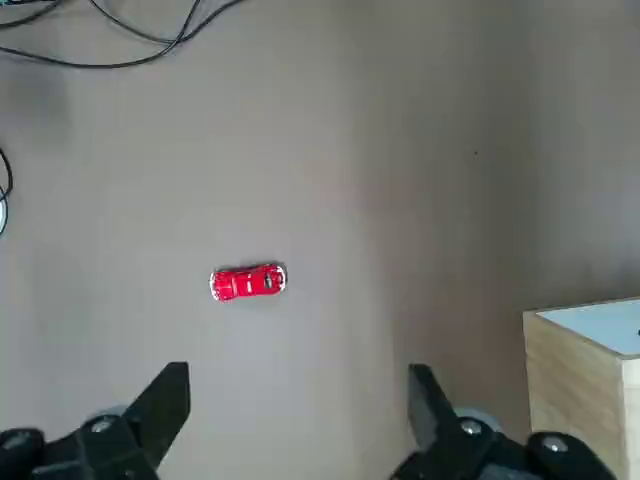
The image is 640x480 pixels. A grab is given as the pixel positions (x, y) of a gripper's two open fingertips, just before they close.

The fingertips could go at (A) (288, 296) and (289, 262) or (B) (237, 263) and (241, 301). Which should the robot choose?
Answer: B

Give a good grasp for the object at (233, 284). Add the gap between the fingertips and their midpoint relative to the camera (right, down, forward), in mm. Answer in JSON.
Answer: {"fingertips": [[245, 262], [251, 300]], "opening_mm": 61, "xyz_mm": [-116, 56, 614]}

